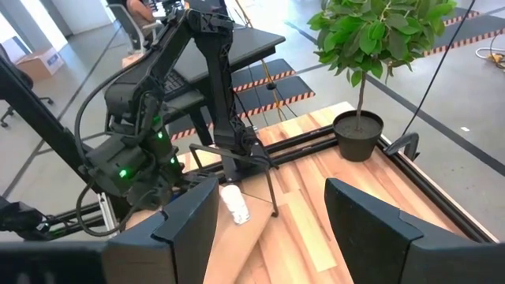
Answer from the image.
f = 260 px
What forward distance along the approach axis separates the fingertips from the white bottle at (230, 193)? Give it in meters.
about 0.359 m
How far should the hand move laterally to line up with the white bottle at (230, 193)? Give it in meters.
0.053 m left
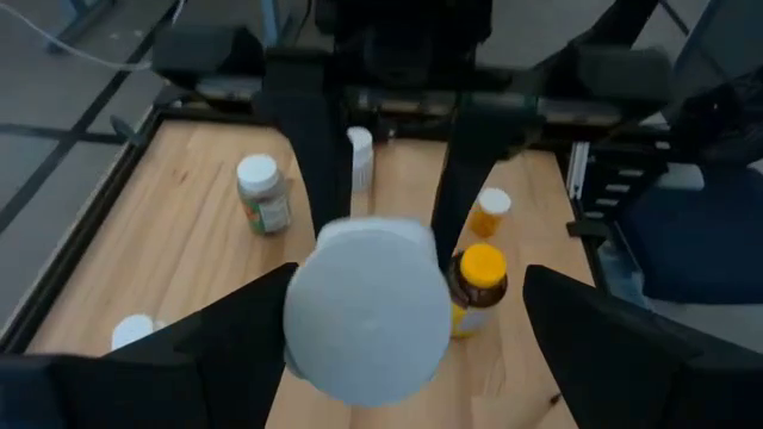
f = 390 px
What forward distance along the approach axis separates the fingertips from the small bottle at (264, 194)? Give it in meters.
about 0.382 m
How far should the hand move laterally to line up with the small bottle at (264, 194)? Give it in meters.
0.167 m left
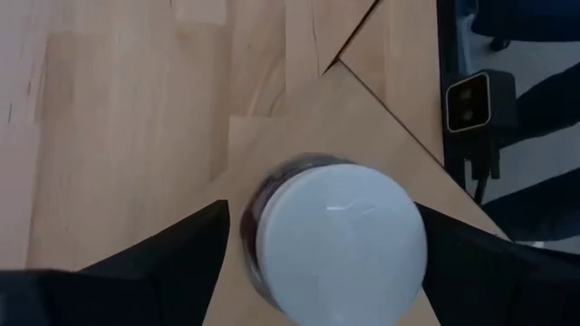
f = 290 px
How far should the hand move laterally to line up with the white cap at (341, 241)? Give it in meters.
0.004 m right
